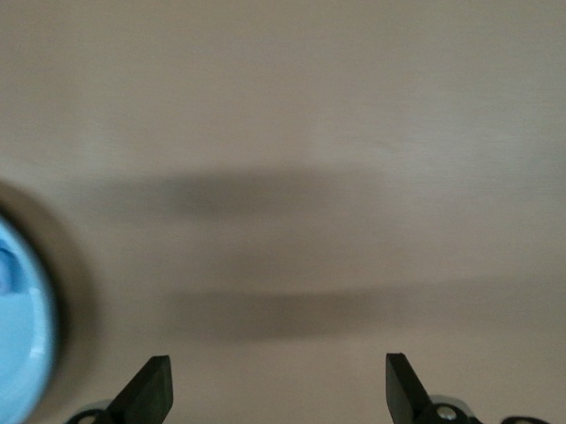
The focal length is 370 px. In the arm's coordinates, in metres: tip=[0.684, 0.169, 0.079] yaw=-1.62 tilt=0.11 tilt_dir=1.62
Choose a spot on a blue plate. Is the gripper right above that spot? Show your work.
Blue plate: at (28, 307)
Where the gripper would land: (299, 300)
Offset right in the picture ≈ -0.190 m
Offset up in the picture ≈ -0.006 m
Picture right, in the arm's axes = (cos(yaw), sin(yaw)) = (cos(-1.62), sin(-1.62)) = (-0.049, -0.999)
Picture up, in the arm's axes = (-sin(yaw), cos(yaw)) = (0.999, -0.049)
Move = offset right × picture right + offset up × picture up = -0.190 × (-0.049, -0.999) + (-0.006) × (0.999, -0.049) = (0.003, 0.190) m
New position = tip + move = (0.684, 0.169) + (0.003, 0.190) = (0.687, 0.359) m
Length of the move = √(0.003² + 0.190²) = 0.190 m
Lined up (within 0.02 m)? 0.190 ≥ 0.02, so no
